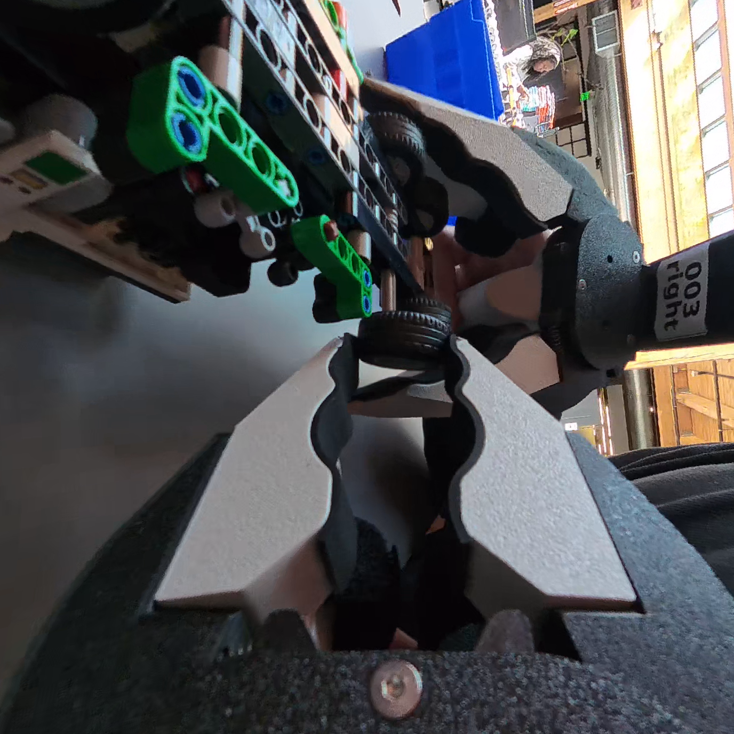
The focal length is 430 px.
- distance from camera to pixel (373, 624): 21.3 centimetres
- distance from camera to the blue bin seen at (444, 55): 43.5 centimetres
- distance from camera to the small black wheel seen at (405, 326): 13.4 centimetres
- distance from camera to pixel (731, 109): 456.3 centimetres
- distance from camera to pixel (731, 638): 5.2 centimetres
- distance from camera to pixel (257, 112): 10.1 centimetres
